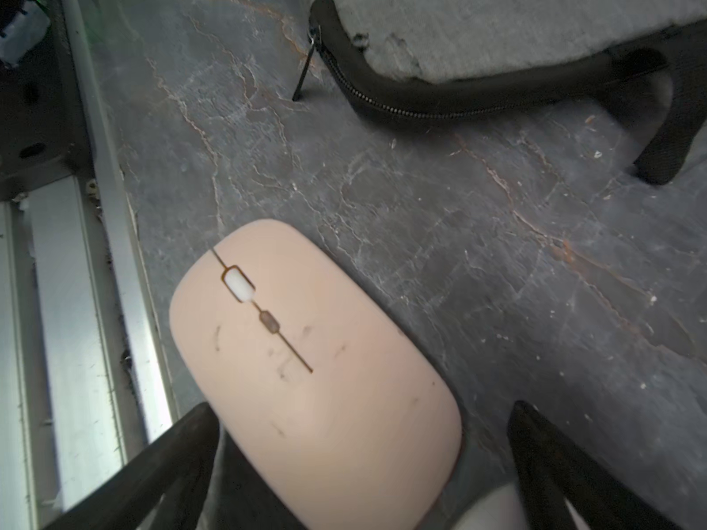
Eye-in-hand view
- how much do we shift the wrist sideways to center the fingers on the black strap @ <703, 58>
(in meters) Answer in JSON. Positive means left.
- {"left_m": -0.132}
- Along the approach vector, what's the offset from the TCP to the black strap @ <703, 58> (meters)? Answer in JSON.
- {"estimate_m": 0.076}
